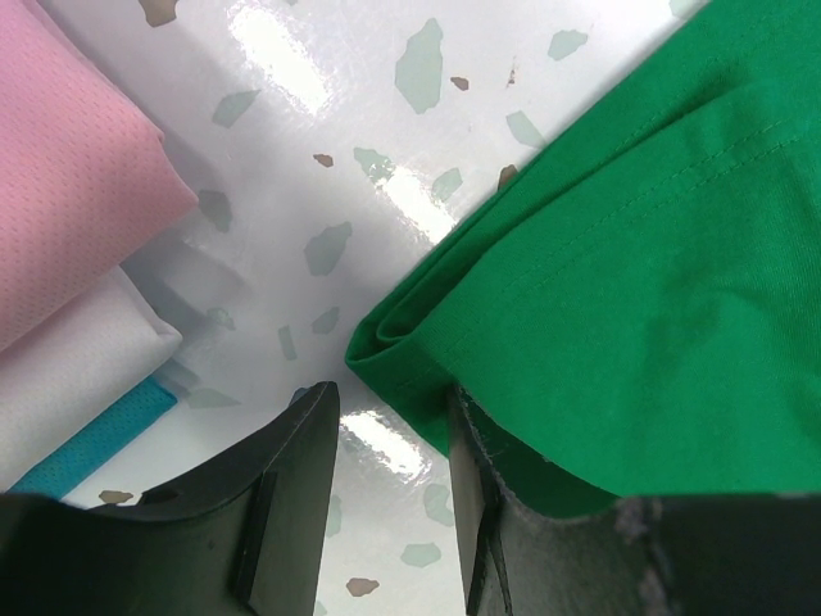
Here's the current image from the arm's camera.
Operator: Figure out the distance from the fingertips to the white cloth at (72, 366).
Robot: From the fingertips, the distance to the white cloth comes to 8.0 cm.
